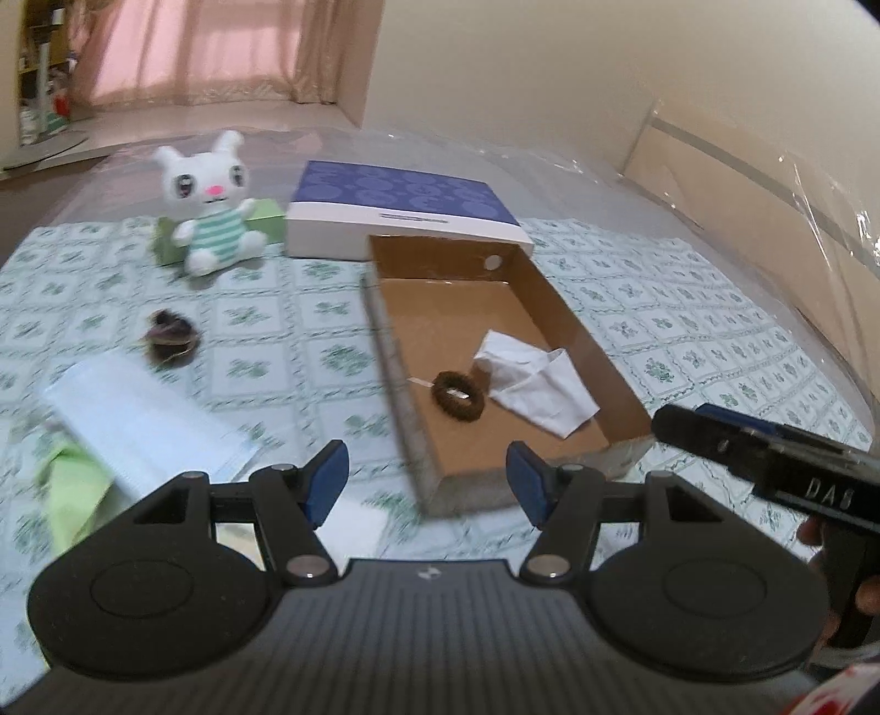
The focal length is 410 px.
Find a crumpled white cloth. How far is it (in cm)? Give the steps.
Position in the image: (537, 380)
Endpoints: (479, 348), (596, 413)
Size in the image = √((596 − 479)² + (413 − 348)²) = 134 px
Real size ≈ 14.2 cm
Depth = focal length × real size / size in the image = 410 × 14.2 / 134 = 43.4 cm
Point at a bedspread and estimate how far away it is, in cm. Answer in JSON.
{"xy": [275, 330], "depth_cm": 42.1}
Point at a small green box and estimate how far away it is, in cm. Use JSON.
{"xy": [270, 212], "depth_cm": 54.0}
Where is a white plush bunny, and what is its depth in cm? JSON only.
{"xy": [212, 204], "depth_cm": 42.7}
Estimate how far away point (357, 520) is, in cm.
25.8
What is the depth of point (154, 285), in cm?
43.0
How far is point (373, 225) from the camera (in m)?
0.526
